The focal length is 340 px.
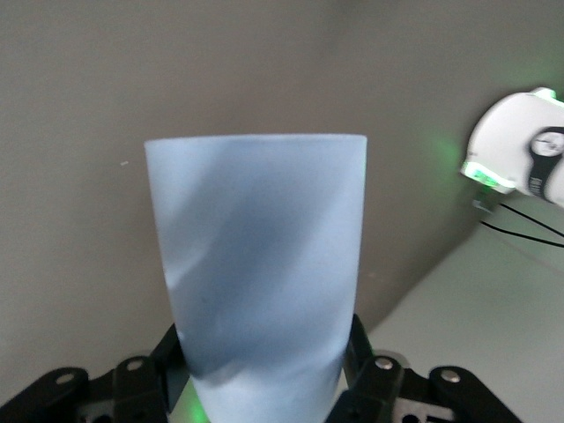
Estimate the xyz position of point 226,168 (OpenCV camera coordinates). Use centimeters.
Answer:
(-1.5, -1.2, 9.1)

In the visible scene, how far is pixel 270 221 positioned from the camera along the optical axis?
9.8 cm

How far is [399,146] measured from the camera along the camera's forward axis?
55.2 cm

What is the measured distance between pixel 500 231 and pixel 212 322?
2.571 ft

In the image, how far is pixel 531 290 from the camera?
67.2cm

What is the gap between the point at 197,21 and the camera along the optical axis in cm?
35.3

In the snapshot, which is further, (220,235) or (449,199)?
(449,199)

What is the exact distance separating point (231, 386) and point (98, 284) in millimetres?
458

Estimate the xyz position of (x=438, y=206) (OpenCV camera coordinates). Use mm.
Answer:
(308, -12, 679)

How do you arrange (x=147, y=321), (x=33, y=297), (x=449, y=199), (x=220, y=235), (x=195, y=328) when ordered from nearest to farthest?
1. (x=220, y=235)
2. (x=195, y=328)
3. (x=33, y=297)
4. (x=147, y=321)
5. (x=449, y=199)

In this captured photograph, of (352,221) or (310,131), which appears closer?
(352,221)

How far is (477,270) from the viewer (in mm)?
742

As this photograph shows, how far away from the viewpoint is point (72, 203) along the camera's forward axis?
1.372 ft

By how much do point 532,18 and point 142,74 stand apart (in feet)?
1.801

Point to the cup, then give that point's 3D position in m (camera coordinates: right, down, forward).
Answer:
[261, 274], at (-0.007, 0.019, 0.106)

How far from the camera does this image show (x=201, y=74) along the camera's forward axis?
38.4cm

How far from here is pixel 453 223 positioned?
28.84 inches

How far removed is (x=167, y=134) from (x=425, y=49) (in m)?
0.362
